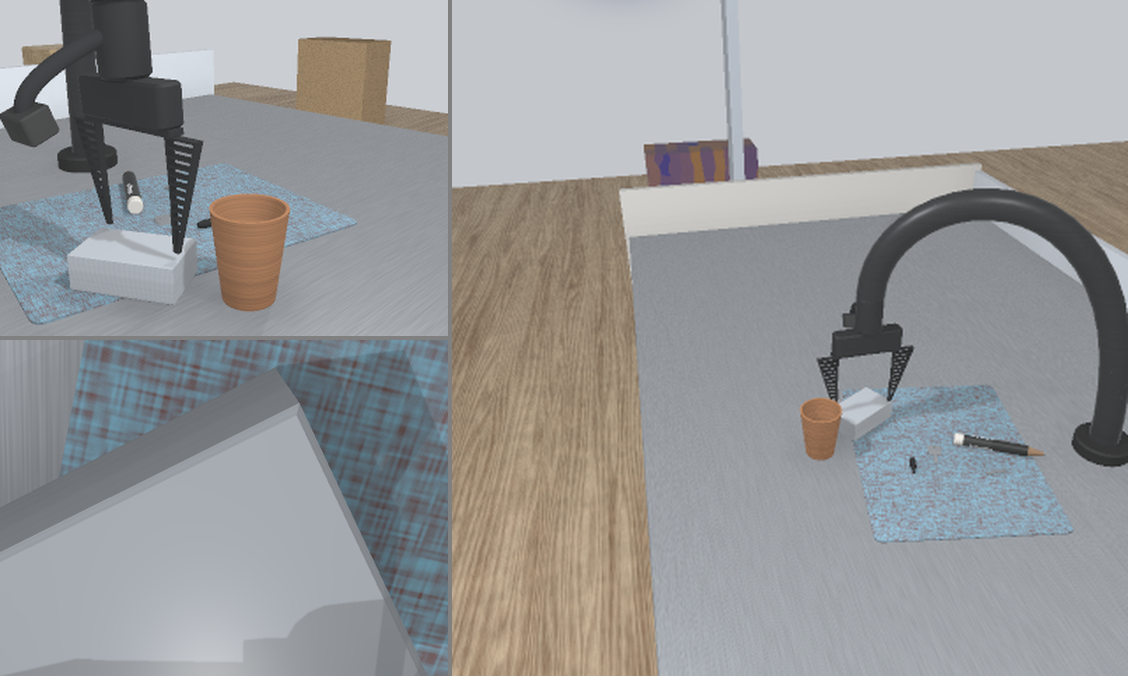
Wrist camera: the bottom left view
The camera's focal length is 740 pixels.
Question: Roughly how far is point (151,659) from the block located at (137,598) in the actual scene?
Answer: Around 0.012 m, point to point.

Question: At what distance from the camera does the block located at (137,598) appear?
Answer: 0.120 m, roughly.

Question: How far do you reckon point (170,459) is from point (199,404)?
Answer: That's roughly 0.030 m.

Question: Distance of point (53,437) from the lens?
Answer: Depth: 0.148 m.

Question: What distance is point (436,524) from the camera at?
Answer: Its depth is about 0.156 m.

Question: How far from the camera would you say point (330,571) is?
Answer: It's 0.120 m away.

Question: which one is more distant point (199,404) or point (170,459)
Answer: Point (199,404) sits farther back.

